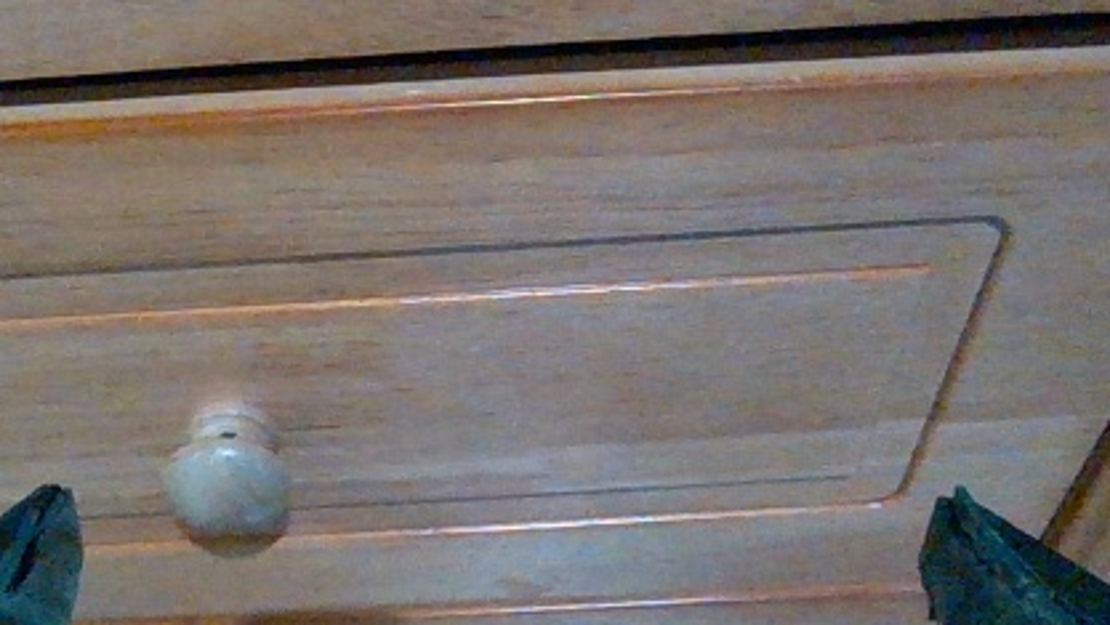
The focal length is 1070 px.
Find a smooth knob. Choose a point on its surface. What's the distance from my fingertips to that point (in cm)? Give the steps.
Where the fingertips would meet: at (496, 534), depth ≈ 10.2 cm
Smooth knob: at (224, 485), depth ≈ 19.7 cm
Ahead = object depth - fingertip depth = 19.7 - 10.2 = 9.5 cm
Right of the fingertips ≈ -4.2 cm
Down from the fingertips ≈ 1.1 cm
Total distance = sqrt(ahead^2 + right^2 + down^2) = sqrt(9.5^2 + (-4.2)^2 + 1.1^2) = 10.4 cm
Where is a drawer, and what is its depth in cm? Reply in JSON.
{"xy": [618, 378], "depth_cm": 20.0}
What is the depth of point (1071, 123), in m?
0.17
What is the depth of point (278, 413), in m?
0.20
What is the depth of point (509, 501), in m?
0.23
